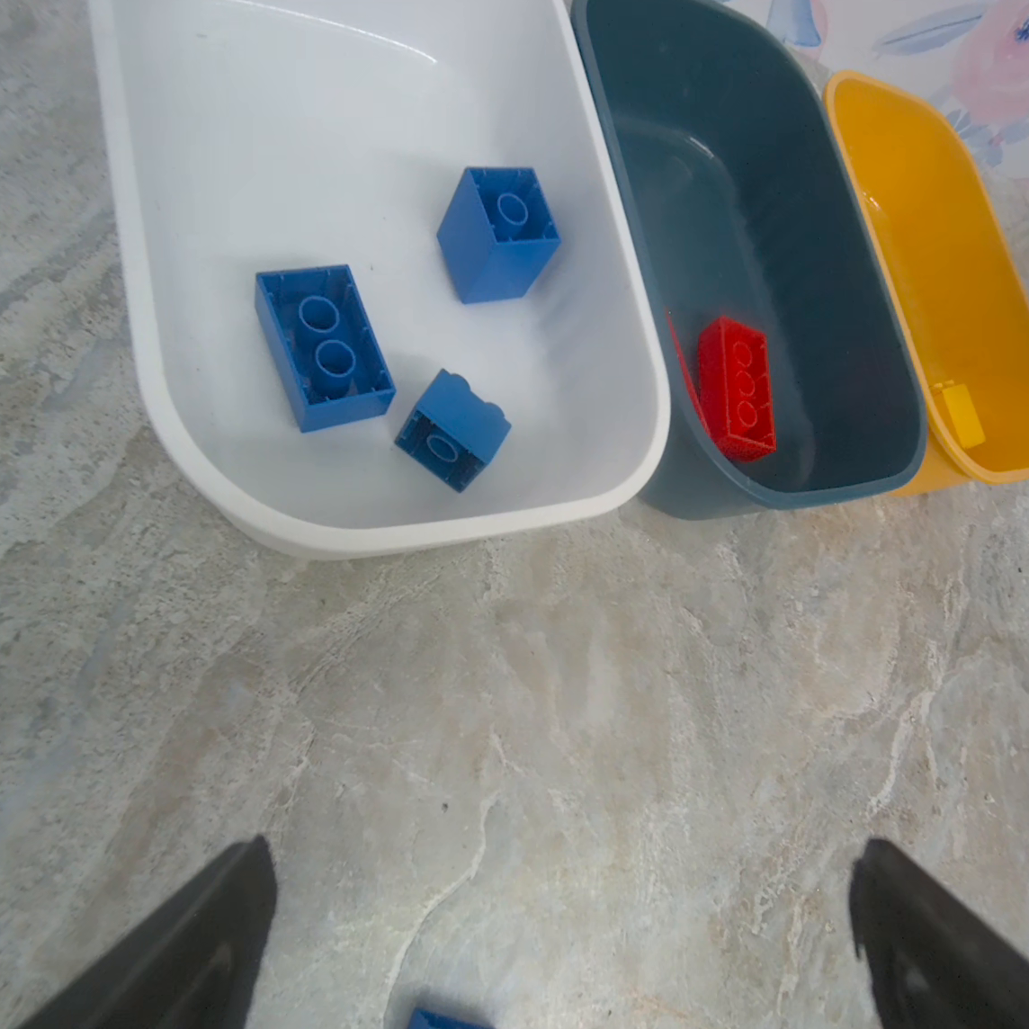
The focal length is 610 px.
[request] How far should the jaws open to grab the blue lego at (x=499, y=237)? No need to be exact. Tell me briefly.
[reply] 2 in
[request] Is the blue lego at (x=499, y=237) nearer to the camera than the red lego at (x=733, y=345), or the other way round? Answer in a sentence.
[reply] The blue lego sits closer.
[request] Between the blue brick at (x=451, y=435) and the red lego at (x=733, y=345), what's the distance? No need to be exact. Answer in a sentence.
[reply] My estimate is 7 in.
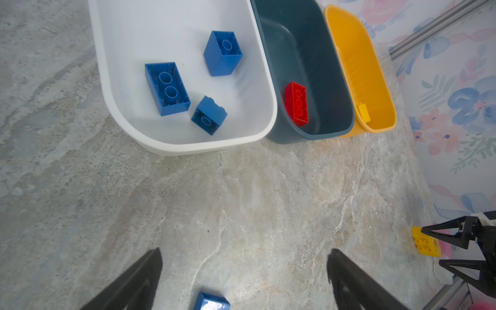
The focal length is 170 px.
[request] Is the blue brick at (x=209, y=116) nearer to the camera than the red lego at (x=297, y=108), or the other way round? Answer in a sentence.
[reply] The blue brick sits closer.
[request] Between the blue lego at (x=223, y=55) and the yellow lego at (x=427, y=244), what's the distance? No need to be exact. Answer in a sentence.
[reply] My estimate is 23 in.
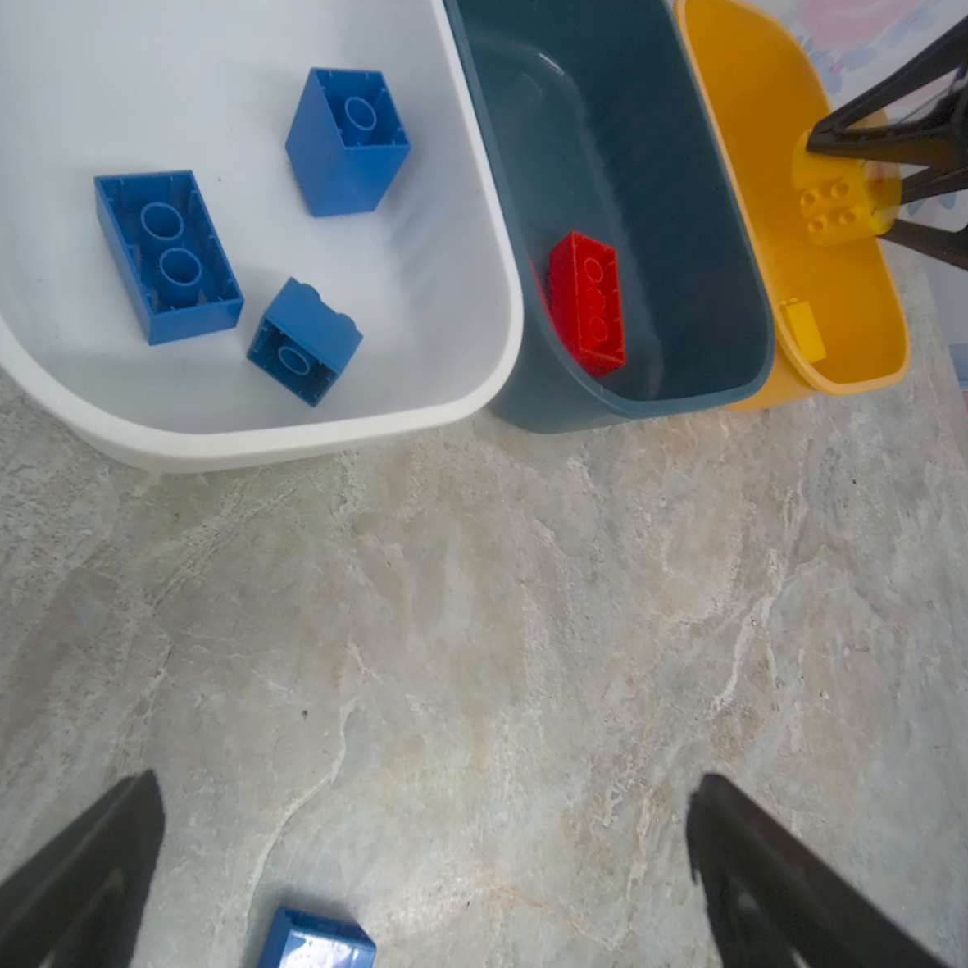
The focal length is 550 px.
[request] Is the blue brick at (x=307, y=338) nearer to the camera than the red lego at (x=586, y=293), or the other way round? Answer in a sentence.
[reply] The blue brick sits closer.
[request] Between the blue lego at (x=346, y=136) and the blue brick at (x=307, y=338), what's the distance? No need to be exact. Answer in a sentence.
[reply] My estimate is 3 in.
